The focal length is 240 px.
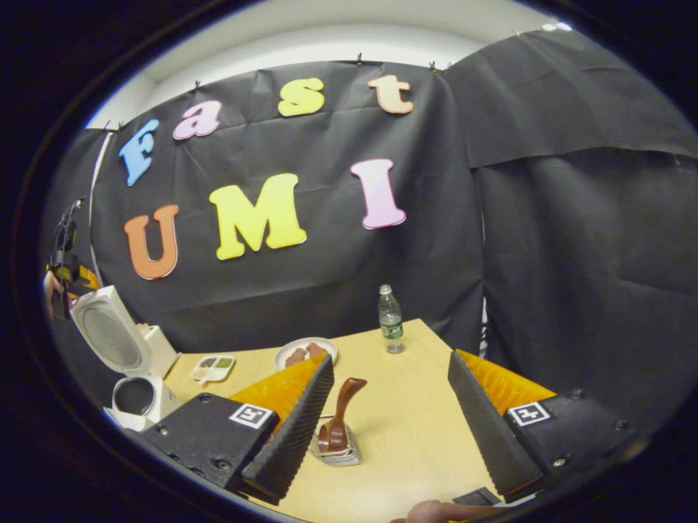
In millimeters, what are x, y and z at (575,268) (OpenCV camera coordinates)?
(712, 20, 481)

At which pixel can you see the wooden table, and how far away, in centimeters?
(416, 436), 30.3 centimeters

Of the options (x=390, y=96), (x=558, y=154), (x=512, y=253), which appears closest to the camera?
(x=558, y=154)

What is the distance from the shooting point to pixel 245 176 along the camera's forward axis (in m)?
0.795

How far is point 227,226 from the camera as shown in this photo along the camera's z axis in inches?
31.52

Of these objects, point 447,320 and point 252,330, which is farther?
point 447,320

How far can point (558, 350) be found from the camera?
1.764ft

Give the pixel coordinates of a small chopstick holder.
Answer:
[336,457]

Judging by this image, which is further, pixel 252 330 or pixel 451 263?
pixel 451 263

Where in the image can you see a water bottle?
[390, 319]

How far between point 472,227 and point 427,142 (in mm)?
480

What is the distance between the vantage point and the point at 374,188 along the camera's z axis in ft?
2.798

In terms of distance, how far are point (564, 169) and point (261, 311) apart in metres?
1.221

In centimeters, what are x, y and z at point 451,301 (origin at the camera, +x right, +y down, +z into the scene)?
(45.2, 20.1, 95.2)

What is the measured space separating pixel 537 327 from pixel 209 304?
1.287 meters

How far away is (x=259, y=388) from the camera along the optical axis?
0.311 feet

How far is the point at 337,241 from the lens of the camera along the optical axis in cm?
85.3

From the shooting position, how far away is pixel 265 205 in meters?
0.820

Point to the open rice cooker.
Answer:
(121,363)

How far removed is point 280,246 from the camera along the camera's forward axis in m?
0.835

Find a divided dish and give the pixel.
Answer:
(213, 368)

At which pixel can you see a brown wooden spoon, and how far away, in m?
(342, 410), 0.295 m

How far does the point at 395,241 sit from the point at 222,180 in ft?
2.471
